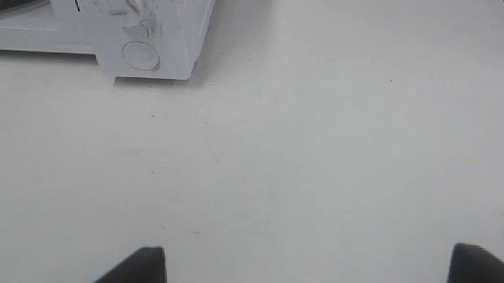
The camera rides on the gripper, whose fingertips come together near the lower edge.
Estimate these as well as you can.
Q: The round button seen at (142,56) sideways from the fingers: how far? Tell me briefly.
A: Best guess: 15.9cm to the left.
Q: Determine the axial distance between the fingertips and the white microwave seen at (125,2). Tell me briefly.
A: Around 35.5cm to go.
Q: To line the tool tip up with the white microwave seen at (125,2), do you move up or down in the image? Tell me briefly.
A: Move up in the image.
